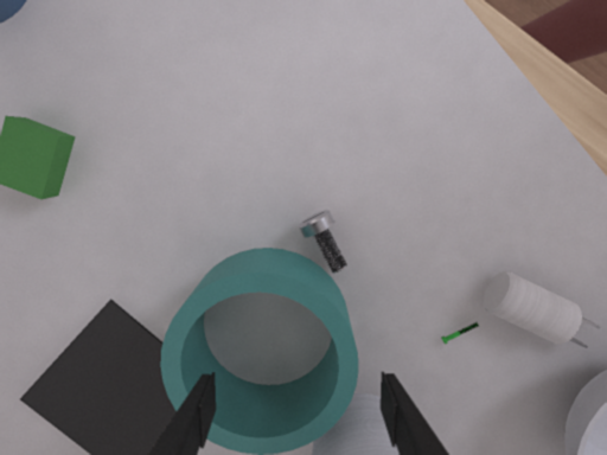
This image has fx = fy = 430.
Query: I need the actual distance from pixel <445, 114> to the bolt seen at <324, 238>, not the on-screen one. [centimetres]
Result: 9.2 cm
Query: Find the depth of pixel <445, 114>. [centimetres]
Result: 23.1 cm
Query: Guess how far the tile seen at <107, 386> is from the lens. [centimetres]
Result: 26.0 cm
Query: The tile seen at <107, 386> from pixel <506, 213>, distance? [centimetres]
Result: 25.4 cm
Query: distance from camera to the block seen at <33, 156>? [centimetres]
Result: 22.1 cm
